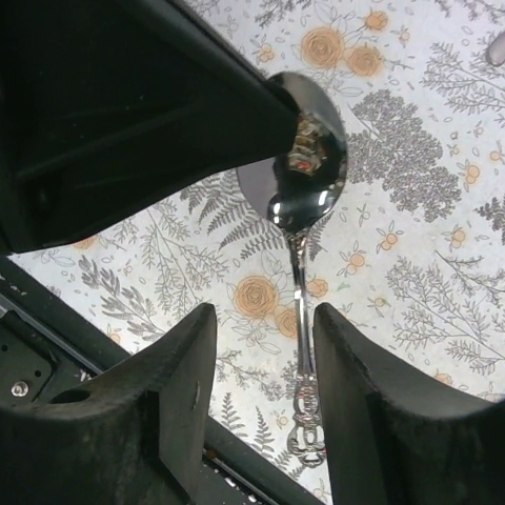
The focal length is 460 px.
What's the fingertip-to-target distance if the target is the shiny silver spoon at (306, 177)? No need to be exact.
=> The gap is 5 cm.
